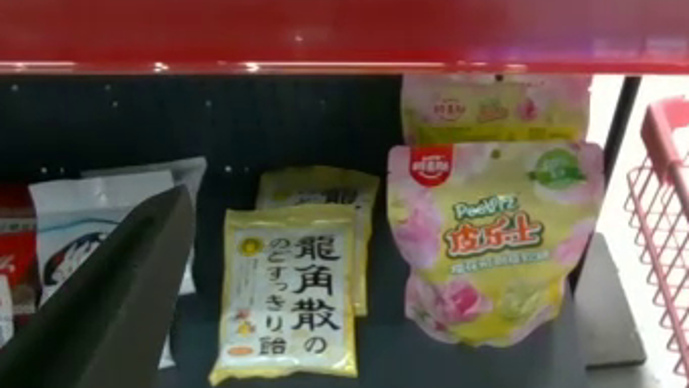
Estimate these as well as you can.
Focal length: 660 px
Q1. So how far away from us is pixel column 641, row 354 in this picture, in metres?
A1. 1.108 m

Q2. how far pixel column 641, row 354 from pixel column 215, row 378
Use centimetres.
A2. 81.8 cm

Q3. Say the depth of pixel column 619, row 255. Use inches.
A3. 49.4 in

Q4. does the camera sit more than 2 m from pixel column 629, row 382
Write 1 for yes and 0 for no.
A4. 0

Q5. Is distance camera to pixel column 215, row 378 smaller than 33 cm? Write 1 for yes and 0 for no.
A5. 0

